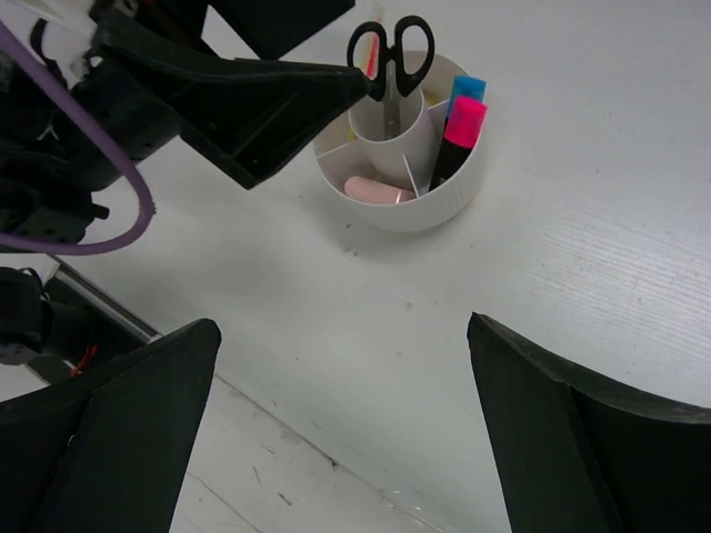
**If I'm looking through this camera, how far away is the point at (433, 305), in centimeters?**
41.4 cm

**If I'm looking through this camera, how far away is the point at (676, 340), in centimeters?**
34.5 cm

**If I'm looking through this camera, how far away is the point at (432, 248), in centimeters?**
42.8 cm

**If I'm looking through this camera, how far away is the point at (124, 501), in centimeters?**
9.1 cm

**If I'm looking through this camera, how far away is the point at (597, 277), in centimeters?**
37.5 cm

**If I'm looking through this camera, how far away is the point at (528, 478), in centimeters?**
9.8 cm

